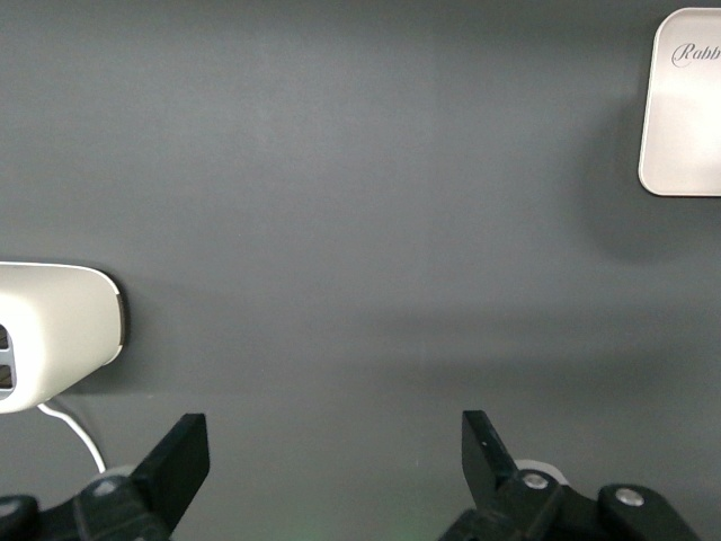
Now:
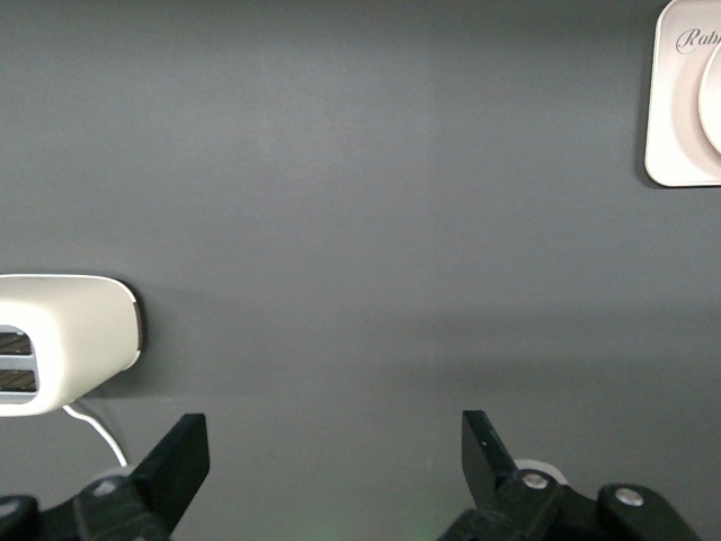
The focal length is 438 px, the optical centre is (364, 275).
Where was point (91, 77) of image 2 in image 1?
[77, 54]
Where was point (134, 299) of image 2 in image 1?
[117, 291]
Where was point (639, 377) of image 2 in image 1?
[623, 379]
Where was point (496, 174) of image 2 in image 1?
[495, 176]
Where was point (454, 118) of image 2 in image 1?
[456, 118]
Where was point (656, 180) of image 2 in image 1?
[648, 189]
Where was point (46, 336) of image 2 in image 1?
[26, 329]
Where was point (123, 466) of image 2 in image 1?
[103, 465]
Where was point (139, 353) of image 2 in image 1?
[120, 348]
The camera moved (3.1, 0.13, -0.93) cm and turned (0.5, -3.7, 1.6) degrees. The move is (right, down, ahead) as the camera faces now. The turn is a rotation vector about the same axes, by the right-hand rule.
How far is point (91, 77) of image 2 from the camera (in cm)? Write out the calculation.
Same point in image 1: (77, 54)
Lens distortion: small
Corrected for the turn = (77, 54) rotated by (-0.5, 3.7, -1.6) degrees = (111, 75)
Shift in x = 111 − 91 = 20 px
Pixels from centre = 111 − 364 = -253 px
Depth = (focal length × move right − pixels from centre × move ahead) / shift = (438 × 3.1 − (-253) × (-0.93)) / 20 = (1357.8 − 235.29) / 20 = 1122.51 / 20 = 56.1 cm
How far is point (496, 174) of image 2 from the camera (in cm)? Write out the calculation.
Same point in image 1: (495, 176)
Lens distortion: small
Corrected for the turn = (495, 176) rotated by (-0.5, 3.7, -1.6) degrees = (523, 174)
Shift in x = 523 − 496 = 27 px
Pixels from centre = 523 − 364 = 159 px
Depth = (focal length × move right − pixels from centre × move ahead) / shift = (438 × 3.1 − 159 × (-0.93)) / 27 = (1357.8 − (-147.87)) / 27 = 1505.67 / 27 = 55.8 cm
